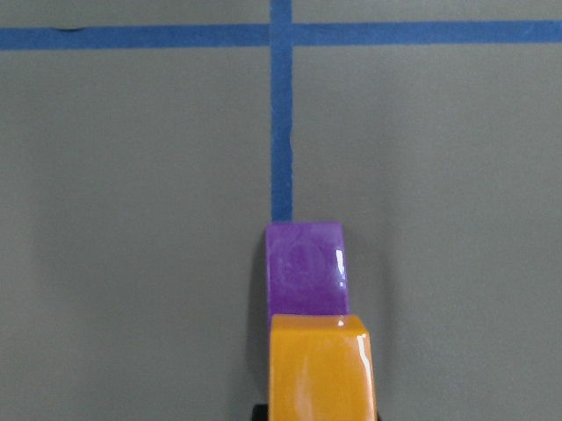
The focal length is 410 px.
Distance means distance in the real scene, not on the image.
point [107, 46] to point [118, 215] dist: 7.8 cm
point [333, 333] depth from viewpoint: 13.4 cm
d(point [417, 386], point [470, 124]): 12.3 cm
